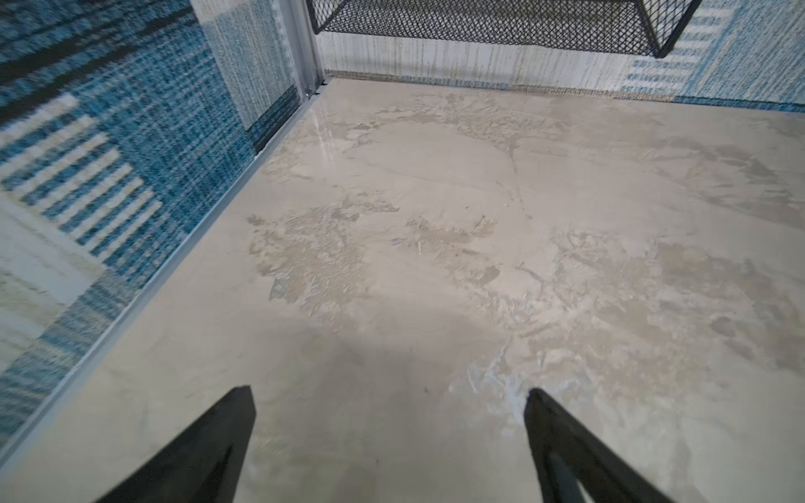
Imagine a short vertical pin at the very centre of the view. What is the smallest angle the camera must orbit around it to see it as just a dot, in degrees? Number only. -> 37
